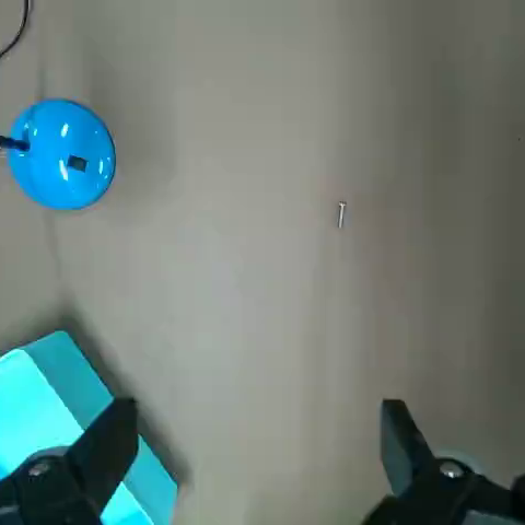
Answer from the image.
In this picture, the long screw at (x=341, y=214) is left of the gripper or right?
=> right
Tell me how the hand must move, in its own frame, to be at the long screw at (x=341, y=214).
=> right by 7.8 cm; up by 6.9 cm; forward by 42.3 cm
